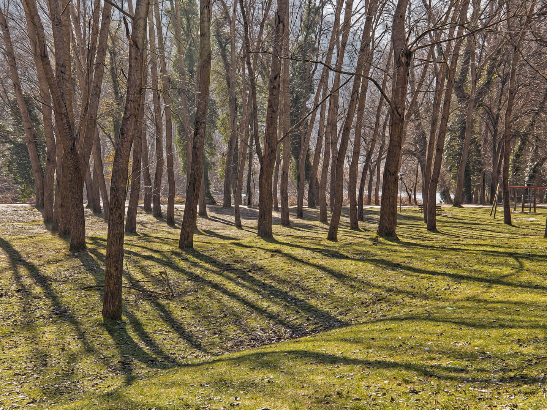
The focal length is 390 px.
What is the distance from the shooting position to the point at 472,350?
4.19 m

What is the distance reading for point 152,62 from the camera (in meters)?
13.8

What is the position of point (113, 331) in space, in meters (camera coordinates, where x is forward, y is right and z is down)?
(6.10, -2.55, 2.01)

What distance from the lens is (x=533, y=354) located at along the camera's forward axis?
12.9ft

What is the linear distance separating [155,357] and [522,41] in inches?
522

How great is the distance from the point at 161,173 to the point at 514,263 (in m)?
13.3

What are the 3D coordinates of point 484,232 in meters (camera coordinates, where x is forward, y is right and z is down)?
(14.52, 7.69, 1.00)

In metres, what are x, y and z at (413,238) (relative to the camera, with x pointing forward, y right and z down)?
(12.28, 4.34, 1.04)

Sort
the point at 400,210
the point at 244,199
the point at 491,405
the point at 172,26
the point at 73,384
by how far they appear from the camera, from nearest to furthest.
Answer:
the point at 491,405 → the point at 73,384 → the point at 172,26 → the point at 400,210 → the point at 244,199

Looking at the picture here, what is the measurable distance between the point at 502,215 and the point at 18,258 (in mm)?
22162

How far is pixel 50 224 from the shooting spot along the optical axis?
15.9m

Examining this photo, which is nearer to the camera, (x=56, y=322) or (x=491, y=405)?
(x=491, y=405)

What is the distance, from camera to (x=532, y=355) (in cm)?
391

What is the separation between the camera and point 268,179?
492 inches

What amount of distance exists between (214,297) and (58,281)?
355 centimetres

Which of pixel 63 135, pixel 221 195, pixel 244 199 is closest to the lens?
pixel 63 135

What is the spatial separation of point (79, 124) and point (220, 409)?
950cm

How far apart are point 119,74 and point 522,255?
17.8 m

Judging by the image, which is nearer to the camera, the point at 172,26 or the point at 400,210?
the point at 172,26

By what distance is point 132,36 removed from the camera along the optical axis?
5975 millimetres

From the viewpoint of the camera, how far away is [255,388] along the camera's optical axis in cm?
397

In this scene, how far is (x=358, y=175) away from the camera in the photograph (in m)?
70.5

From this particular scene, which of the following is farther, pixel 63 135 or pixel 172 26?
pixel 172 26
